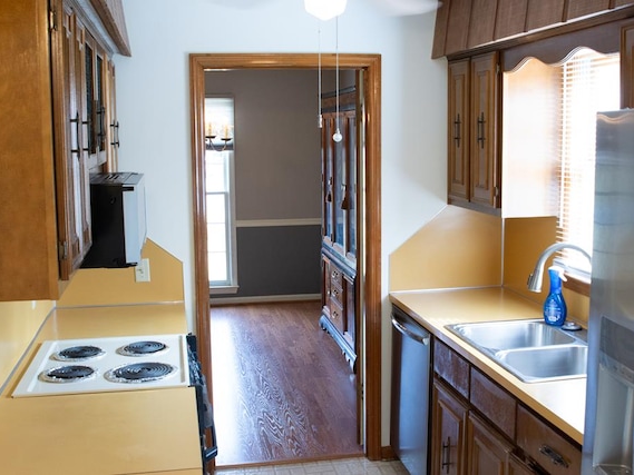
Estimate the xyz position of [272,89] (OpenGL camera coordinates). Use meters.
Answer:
(-0.40, 1.34, -7.52)

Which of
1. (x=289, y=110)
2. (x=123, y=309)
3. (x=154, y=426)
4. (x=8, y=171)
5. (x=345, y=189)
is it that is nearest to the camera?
(x=8, y=171)

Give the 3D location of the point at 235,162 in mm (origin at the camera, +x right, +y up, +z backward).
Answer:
(-738, 678, -7573)

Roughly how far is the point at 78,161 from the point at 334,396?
328cm

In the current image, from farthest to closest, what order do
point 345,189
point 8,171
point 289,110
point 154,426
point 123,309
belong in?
point 289,110, point 345,189, point 123,309, point 154,426, point 8,171

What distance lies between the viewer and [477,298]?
3.92 m

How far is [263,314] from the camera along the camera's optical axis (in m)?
7.37

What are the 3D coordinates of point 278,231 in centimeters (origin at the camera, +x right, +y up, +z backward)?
(-36, 5, -773)

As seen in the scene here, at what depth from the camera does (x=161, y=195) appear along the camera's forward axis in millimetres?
3836

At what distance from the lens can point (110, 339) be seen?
3.33 metres

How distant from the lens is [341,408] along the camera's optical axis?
4.90m

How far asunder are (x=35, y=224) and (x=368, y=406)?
2587 mm

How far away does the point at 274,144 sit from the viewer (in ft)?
24.9

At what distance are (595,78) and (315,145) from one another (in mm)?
4558

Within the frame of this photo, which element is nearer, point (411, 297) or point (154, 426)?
point (154, 426)

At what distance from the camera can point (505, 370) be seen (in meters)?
2.78

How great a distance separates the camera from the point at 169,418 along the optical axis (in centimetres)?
246

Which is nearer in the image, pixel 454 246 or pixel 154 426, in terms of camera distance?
pixel 154 426

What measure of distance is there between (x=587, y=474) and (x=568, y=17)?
4.74ft

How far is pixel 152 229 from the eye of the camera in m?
3.87

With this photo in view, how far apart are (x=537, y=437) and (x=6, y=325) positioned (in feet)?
5.70

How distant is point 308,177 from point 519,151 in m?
4.32

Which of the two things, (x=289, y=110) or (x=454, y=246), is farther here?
(x=289, y=110)
